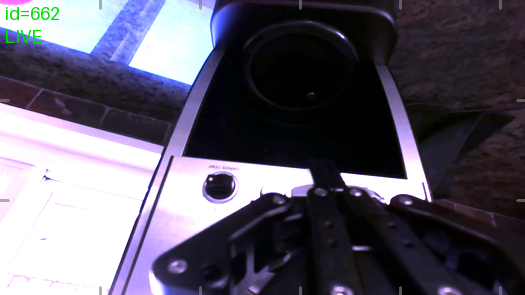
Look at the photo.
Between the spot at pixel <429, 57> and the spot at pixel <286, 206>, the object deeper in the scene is the spot at pixel <429, 57>.
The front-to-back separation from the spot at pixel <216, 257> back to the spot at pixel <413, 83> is 0.310 metres.
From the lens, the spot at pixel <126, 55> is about 0.415 metres away.
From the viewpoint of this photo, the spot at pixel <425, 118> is 0.440 metres away.
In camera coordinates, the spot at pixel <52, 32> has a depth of 0.399 metres.
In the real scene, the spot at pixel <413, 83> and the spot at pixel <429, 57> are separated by 0.041 metres, point to point.
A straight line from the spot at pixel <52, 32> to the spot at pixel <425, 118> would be 0.528 metres long.
